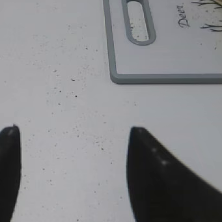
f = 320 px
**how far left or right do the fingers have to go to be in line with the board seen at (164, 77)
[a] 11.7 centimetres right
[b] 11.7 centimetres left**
[a] 11.7 centimetres right

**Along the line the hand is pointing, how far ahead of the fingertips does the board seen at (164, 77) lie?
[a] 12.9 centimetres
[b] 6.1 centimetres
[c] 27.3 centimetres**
[c] 27.3 centimetres

